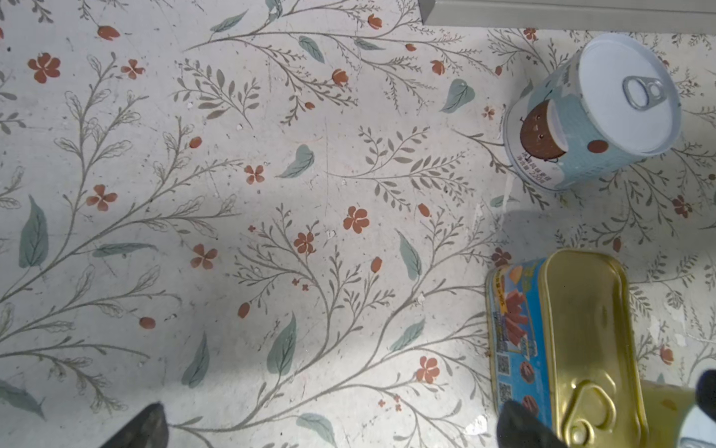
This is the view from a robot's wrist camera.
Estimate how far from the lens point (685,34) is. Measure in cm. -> Estimated at 34.7 cm.
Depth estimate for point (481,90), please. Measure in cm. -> Estimated at 26.3 cm.
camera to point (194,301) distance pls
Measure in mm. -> It's roughly 176 mm from the lens.
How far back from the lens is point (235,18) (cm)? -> 21.7 cm from the camera.
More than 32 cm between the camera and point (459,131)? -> No
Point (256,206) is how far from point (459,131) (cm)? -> It comes to 15.2 cm.
